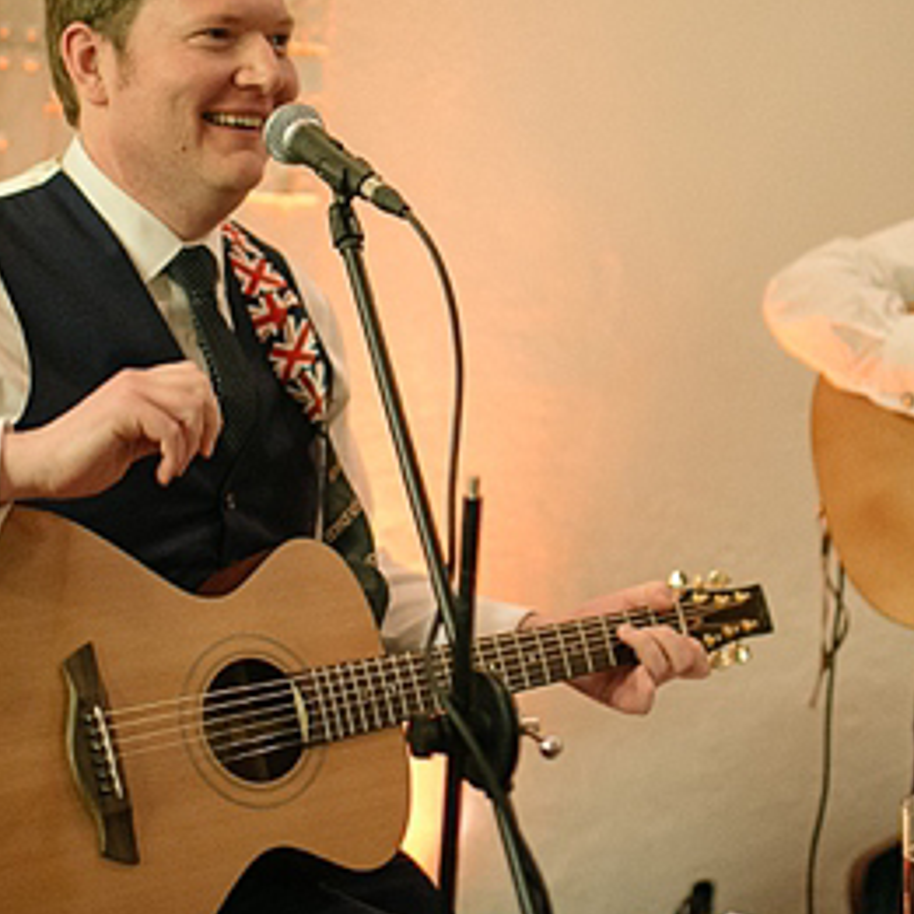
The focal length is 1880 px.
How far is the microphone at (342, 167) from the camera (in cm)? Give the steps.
Opposite edges: (285, 105), (400, 218)
Physical size parallel to the image plane ≈ 16.2 cm
Size in pixels = sqrt((400 - 285)^2 + (218 - 105)^2) = 161 px
Depth = focal length * physical size / size in pixels = 1880 * 16.2 / 161 = 189.2 cm
